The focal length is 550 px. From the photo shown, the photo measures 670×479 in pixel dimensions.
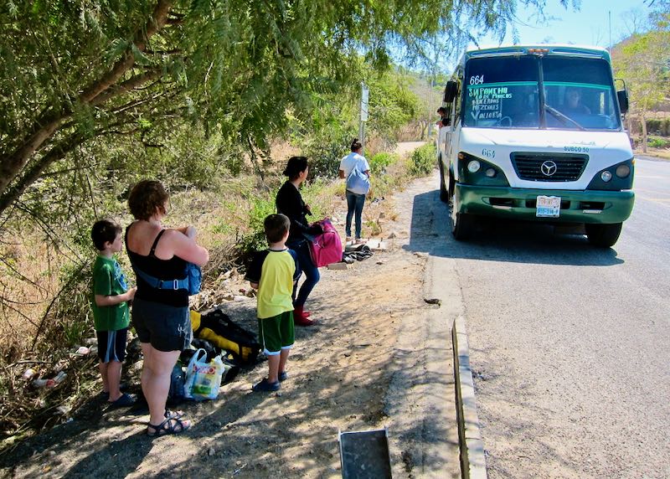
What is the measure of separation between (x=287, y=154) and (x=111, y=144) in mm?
10577

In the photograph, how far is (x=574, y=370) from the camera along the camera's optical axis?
425cm

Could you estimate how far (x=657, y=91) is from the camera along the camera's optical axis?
37250mm

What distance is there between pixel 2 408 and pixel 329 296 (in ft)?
11.2

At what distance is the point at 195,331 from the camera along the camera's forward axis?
4.62 m

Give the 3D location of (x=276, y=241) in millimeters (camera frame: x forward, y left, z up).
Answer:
(3984, 421, -15)

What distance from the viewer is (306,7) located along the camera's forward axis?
9.23 feet

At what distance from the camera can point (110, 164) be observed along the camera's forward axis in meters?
5.74

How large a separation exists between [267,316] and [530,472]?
6.42 ft

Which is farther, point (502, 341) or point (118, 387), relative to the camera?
point (502, 341)

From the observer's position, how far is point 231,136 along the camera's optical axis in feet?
10.1

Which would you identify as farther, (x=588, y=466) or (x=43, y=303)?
(x=43, y=303)

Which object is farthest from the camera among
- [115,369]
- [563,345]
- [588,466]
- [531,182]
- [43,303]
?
[531,182]

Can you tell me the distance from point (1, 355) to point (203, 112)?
2.84 meters

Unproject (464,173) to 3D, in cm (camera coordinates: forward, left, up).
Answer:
(776, -182, 93)

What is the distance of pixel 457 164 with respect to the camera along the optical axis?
8055 mm

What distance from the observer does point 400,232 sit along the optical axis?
9492mm

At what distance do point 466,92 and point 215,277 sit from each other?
15.0ft

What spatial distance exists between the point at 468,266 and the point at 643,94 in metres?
39.0

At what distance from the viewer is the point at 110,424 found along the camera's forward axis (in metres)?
3.73

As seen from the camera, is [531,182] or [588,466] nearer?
[588,466]

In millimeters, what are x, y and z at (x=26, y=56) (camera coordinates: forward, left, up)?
(3084, 1730, 1026)

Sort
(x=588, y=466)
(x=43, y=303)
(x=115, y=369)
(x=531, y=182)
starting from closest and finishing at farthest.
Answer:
(x=588, y=466)
(x=115, y=369)
(x=43, y=303)
(x=531, y=182)
